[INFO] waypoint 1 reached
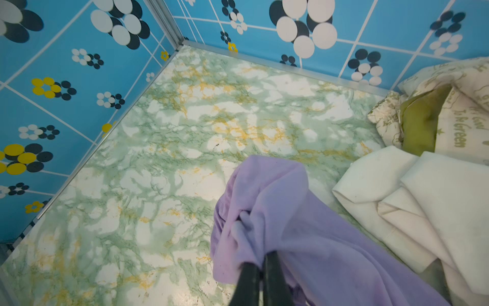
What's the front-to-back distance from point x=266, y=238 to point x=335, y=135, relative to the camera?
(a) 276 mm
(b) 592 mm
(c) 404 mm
a
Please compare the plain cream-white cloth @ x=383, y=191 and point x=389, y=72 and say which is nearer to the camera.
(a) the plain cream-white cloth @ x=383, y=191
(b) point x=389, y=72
a
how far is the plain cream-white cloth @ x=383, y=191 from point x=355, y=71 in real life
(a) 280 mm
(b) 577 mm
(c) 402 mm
a
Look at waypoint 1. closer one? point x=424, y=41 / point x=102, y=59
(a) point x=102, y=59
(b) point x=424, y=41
b
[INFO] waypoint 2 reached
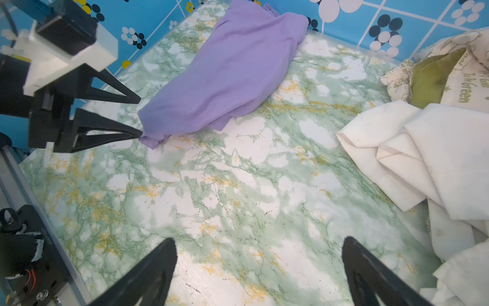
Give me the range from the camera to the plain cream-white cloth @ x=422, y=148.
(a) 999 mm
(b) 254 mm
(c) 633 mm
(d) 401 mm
b
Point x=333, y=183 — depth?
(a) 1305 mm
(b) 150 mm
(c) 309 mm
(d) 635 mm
c
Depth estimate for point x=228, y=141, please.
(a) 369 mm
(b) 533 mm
a
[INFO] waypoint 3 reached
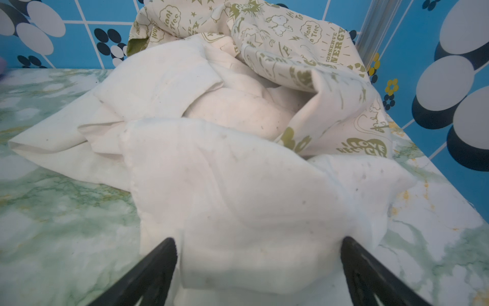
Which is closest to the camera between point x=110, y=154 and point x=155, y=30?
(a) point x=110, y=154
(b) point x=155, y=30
a
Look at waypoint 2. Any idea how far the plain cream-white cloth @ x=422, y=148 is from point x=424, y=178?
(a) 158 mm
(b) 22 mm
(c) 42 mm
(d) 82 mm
c
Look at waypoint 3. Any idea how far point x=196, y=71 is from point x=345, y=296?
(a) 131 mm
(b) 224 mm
b
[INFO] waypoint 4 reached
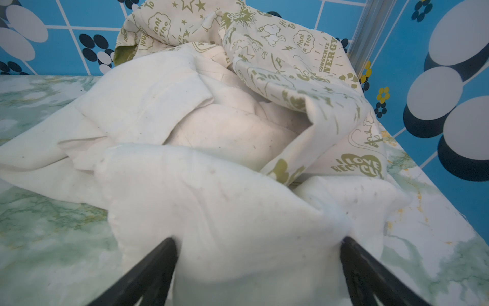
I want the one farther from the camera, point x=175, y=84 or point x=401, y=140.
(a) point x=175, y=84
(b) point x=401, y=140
b
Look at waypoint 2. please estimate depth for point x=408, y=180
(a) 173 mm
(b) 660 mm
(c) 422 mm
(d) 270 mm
d
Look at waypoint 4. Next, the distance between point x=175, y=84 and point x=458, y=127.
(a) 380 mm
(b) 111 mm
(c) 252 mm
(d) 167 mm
a
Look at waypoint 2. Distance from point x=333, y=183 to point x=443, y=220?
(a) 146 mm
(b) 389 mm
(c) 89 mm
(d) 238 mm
a
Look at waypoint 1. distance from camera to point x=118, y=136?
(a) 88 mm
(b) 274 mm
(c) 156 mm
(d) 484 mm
d
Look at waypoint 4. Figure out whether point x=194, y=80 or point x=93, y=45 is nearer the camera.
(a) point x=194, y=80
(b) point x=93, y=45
a
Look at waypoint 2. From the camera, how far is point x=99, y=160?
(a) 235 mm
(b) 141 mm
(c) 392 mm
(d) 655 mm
c
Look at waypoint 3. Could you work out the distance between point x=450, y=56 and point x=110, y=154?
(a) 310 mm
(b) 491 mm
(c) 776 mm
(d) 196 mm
b
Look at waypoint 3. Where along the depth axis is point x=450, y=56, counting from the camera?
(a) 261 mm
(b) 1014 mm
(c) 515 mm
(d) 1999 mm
a
